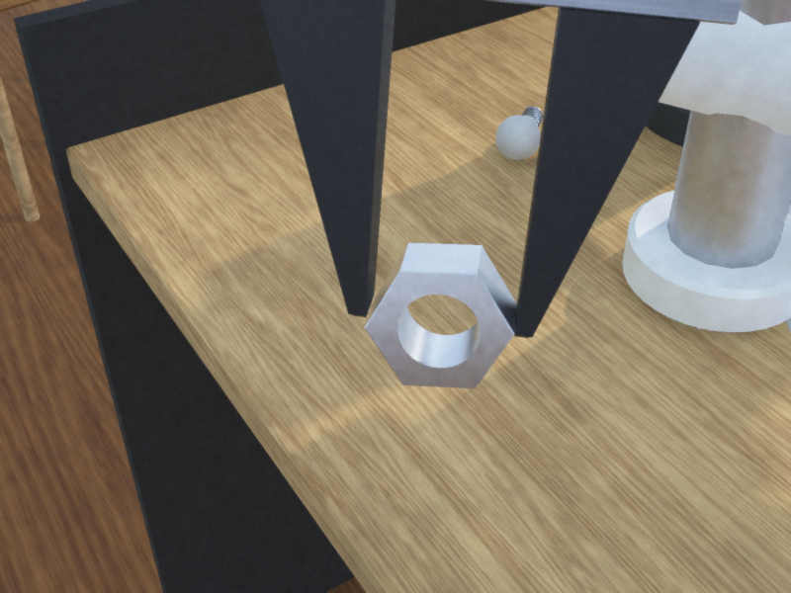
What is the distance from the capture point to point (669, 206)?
2.259 feet

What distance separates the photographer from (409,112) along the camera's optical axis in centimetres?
85.7

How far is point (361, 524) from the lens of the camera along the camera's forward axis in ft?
1.744

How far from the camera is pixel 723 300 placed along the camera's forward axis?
2.043ft

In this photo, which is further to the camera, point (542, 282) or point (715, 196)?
point (715, 196)

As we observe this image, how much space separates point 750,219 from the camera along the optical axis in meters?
0.613

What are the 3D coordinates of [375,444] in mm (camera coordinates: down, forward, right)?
(83, 574, -11)

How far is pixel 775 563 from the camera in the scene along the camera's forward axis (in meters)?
0.511

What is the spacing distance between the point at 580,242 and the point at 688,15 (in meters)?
0.055

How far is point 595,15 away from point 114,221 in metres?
0.595

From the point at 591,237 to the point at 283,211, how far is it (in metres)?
0.223

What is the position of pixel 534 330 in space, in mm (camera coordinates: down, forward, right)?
(8, 248, 34)

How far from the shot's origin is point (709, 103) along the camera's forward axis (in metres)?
0.574

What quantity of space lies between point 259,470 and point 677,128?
0.619m

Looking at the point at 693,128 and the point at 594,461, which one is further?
the point at 693,128

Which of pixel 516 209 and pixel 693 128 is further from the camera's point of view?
pixel 516 209

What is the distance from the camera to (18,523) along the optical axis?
1.476 metres
